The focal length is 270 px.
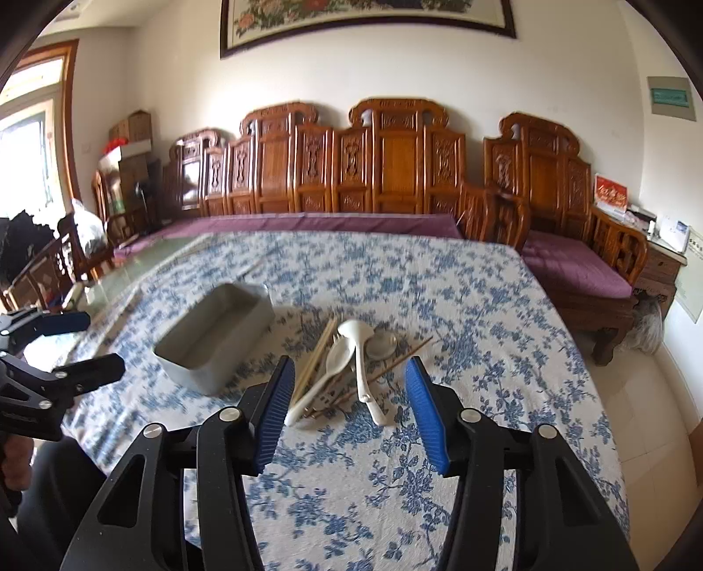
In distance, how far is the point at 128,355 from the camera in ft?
1.228

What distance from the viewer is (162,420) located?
0.275 metres

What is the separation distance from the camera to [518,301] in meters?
0.475

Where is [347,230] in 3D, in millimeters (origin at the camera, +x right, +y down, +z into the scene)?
(-11, -284, 1148)

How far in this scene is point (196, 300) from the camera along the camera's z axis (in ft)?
1.726

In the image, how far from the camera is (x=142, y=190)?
1364mm

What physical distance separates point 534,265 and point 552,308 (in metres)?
0.435

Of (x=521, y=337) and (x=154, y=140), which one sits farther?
(x=154, y=140)

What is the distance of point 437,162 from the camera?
1.206 meters

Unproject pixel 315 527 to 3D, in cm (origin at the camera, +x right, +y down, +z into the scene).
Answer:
(-3.3, 21.7, 18.4)

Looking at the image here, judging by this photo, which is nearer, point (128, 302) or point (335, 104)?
point (128, 302)

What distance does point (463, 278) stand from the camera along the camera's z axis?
559 mm

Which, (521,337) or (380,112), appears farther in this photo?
(380,112)

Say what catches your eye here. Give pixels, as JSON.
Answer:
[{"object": "window", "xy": [31, 128]}]

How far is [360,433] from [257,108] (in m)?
1.767

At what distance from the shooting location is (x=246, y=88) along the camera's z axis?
1.242 m

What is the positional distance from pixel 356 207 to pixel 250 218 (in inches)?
24.04

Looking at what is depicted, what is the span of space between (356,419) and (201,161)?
1.911m
